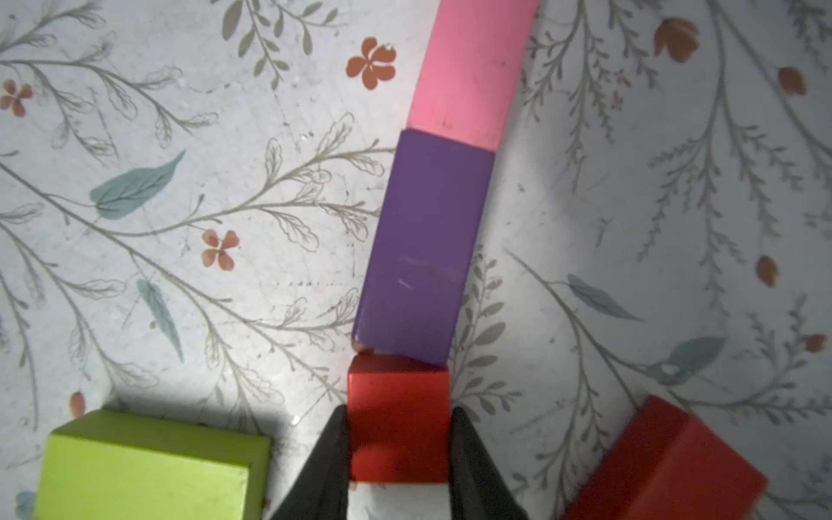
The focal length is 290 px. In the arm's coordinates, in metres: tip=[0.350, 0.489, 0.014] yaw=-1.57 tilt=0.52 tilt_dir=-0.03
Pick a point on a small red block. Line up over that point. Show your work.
Small red block: pixel (398, 404)
Spot straight below the gripper: (404, 421)
Offset right in the image ≈ -0.002 m
Offset up in the image ≈ 0.009 m
Image right, in the arm's axes = (cos(yaw), sin(yaw)) = (cos(-1.57), sin(-1.57)) = (0.001, -1.000)
Image up, in the arm's axes = (-sin(yaw), cos(yaw)) = (1.000, 0.001)
Move = offset right × image right + offset up × image up = -0.002 × (0.001, -1.000) + 0.009 × (1.000, 0.001) = (0.009, 0.002) m
Target = tip + move = (0.350, 0.489) + (0.009, 0.002) = (0.359, 0.491) m
Length of the move = √(0.009² + 0.002²) = 0.009 m
Lined up before the move (within 0.02 m)? 0.009 < 0.02, so yes
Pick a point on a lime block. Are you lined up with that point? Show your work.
Lime block: pixel (144, 473)
Spot straight below the gripper: (404, 421)
Offset right in the image ≈ -0.074 m
Offset up in the image ≈ -0.009 m
Image right, in the arm's axes = (cos(yaw), sin(yaw)) = (cos(-1.57), sin(-1.57)) = (0.001, -1.000)
Image up, in the arm's axes = (-sin(yaw), cos(yaw)) = (1.000, 0.001)
Move = offset right × image right + offset up × image up = -0.074 × (0.001, -1.000) + (-0.009) × (1.000, 0.001) = (-0.009, 0.074) m
Target = tip + move = (0.350, 0.489) + (-0.009, 0.074) = (0.341, 0.563) m
Length of the move = √((-0.009)² + 0.074²) = 0.075 m
Lined up (within 0.02 m)? 0.075 ≥ 0.02, so no
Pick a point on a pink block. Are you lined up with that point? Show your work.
Pink block: pixel (473, 67)
Spot straight below the gripper: (404, 421)
Offset right in the image ≈ 0.019 m
Offset up in the image ≈ 0.100 m
Image right, in the arm's axes = (cos(yaw), sin(yaw)) = (cos(-1.57), sin(-1.57)) = (0.001, -1.000)
Image up, in the arm's axes = (-sin(yaw), cos(yaw)) = (1.000, 0.001)
Move = offset right × image right + offset up × image up = 0.019 × (0.001, -1.000) + 0.100 × (1.000, 0.001) = (0.100, -0.019) m
Target = tip + move = (0.350, 0.489) + (0.100, -0.019) = (0.450, 0.470) m
Length of the move = √(0.100² + (-0.019)²) = 0.102 m
Lined up (within 0.02 m)? 0.102 ≥ 0.02, so no
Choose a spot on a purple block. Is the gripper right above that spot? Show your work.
Purple block: pixel (419, 247)
Spot straight below the gripper: (404, 421)
Offset right in the image ≈ 0.003 m
Offset up in the image ≈ 0.051 m
Image right, in the arm's axes = (cos(yaw), sin(yaw)) = (cos(-1.57), sin(-1.57)) = (0.001, -1.000)
Image up, in the arm's axes = (-sin(yaw), cos(yaw)) = (1.000, 0.001)
Move = offset right × image right + offset up × image up = 0.003 × (0.001, -1.000) + 0.051 × (1.000, 0.001) = (0.051, -0.003) m
Target = tip + move = (0.350, 0.489) + (0.051, -0.003) = (0.401, 0.486) m
Length of the move = √(0.051² + (-0.003)²) = 0.051 m
Lined up (within 0.02 m)? 0.051 ≥ 0.02, so no
